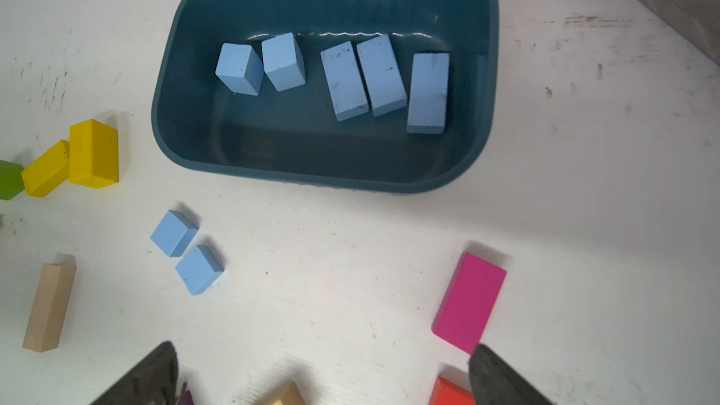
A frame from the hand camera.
**If you cut the picture in two and binned the half without the blue cube located at column 176, row 230, which half, right or left, did you bin?**
Right.

**Suppose the image were accidentally flipped left-to-right. On which side of centre would the blue cube located at column 176, row 230 then be, right or left?**
Right.

**Does nudging the magenta block located at column 466, row 309 on its right side, as the camera sees it, move it closer or farther, relative to the plain wooden block located at column 48, row 312?**
Closer.

**A scan reads the image's pixels row by row starting from the top. Which does it reach first, the blue cube located at column 176, row 230 or the plain wooden block located at column 48, row 312?**
The blue cube.

**Were the plain wooden block located at column 48, row 312 and the magenta block located at column 466, row 309 swapped, would the camera then see the magenta block located at column 466, row 309 to the right or left of the plain wooden block located at column 48, row 312?**
Left.

